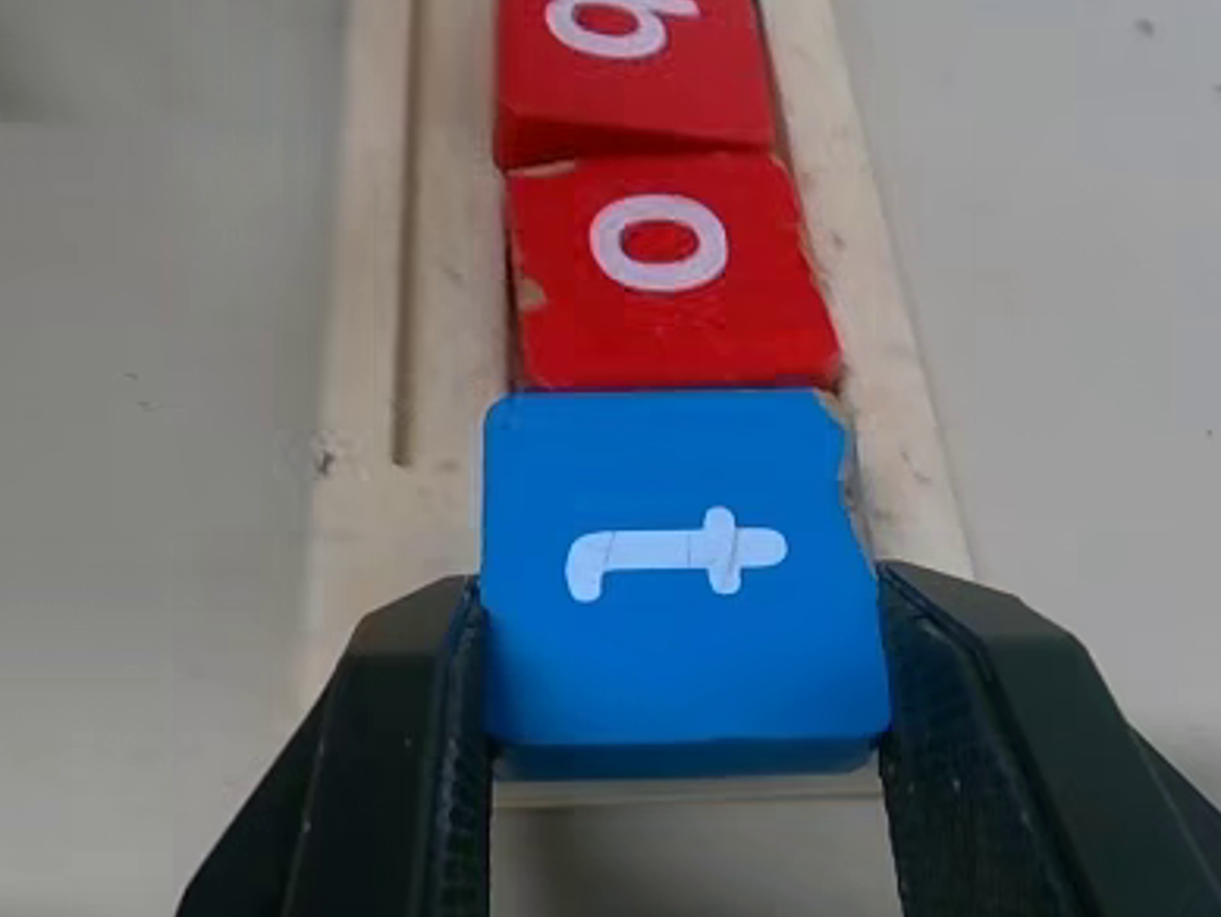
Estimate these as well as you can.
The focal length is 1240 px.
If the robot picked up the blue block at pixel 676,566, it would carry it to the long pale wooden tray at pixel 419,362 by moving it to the left in the frame.
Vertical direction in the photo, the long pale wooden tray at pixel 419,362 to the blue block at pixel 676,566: down.
